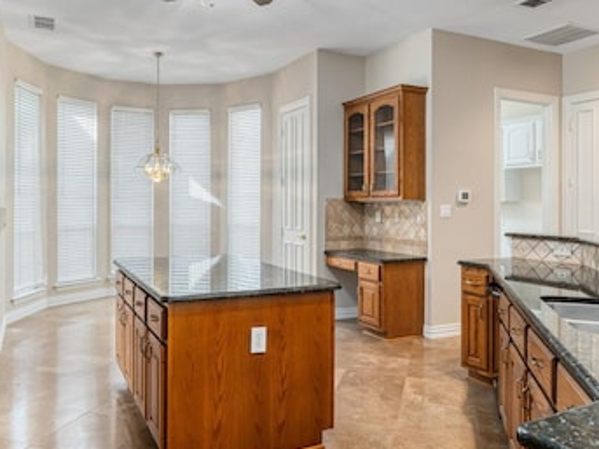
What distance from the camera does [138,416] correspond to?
10.5 feet

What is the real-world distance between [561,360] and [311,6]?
3500 millimetres

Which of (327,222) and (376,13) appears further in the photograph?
(327,222)

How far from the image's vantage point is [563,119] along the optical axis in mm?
5741

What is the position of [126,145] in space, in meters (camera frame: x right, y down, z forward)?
(-2.39, -1.09, 6.82)

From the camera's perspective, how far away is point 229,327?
2.57m

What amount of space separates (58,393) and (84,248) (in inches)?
131

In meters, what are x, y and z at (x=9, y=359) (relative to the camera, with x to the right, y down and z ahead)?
(-2.43, 1.12, 4.18)

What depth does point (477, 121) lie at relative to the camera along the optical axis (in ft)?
17.1

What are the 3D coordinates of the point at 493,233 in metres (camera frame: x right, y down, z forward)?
(1.93, 0.07, 5.35)

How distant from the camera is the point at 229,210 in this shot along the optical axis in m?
7.18

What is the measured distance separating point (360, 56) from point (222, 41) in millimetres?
1685

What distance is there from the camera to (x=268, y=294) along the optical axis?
103 inches

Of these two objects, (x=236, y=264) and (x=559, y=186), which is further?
(x=559, y=186)

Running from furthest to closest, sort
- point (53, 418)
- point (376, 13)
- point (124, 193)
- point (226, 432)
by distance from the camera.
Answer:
point (124, 193) > point (376, 13) > point (53, 418) > point (226, 432)

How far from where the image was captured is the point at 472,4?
14.1 ft

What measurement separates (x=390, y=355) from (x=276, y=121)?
3.32 metres

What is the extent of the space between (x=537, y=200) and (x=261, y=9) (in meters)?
4.76

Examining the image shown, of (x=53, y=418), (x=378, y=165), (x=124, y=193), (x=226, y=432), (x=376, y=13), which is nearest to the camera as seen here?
(x=226, y=432)

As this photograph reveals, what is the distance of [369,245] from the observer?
5.98 m

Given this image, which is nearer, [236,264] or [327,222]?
[236,264]

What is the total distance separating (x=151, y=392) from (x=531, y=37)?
4.81 m

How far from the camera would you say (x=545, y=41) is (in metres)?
5.29
